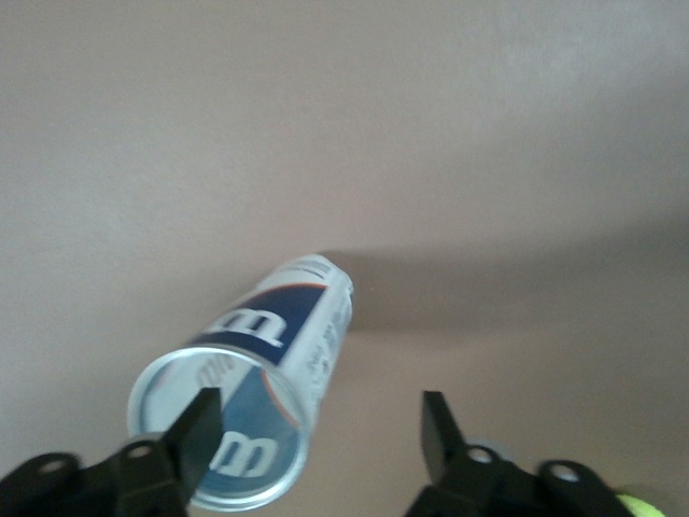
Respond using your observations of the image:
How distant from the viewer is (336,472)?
16.01 inches

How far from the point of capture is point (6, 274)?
403 mm

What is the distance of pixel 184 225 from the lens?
371 millimetres

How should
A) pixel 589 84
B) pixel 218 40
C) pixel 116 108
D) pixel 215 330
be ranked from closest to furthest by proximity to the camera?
pixel 215 330
pixel 589 84
pixel 218 40
pixel 116 108

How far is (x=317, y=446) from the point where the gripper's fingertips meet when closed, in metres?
0.265

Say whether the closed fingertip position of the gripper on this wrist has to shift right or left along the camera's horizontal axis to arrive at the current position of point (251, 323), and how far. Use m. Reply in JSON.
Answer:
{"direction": "left", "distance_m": 0.033}

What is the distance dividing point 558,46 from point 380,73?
13.2cm

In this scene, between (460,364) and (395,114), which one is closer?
(395,114)

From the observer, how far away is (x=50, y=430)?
0.438 m

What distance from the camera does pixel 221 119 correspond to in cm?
34.7

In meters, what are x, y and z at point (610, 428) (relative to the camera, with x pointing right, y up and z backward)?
(0.232, -0.145, -0.364)

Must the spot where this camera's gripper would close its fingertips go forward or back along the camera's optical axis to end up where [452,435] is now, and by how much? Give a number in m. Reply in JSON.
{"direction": "back", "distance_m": 0.042}

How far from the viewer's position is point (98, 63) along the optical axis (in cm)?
34.9

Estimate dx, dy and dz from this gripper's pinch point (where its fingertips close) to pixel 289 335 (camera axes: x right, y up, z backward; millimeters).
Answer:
(-16, 30, -25)

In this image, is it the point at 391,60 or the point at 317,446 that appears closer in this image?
the point at 391,60

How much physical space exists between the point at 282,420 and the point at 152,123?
291 mm

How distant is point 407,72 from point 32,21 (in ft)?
1.035

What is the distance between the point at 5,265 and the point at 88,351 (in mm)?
114

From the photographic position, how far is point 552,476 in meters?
0.101

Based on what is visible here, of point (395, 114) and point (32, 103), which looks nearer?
point (395, 114)

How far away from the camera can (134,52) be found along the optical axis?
0.343m

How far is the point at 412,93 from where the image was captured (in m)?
0.324

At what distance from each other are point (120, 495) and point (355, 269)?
279 mm

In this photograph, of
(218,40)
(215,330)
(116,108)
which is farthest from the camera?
(116,108)

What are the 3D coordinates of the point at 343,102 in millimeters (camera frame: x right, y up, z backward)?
(-3, 128, -332)

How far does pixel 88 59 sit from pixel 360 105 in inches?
9.20

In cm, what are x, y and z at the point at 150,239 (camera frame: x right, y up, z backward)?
(-18.0, 2.1, -37.8)
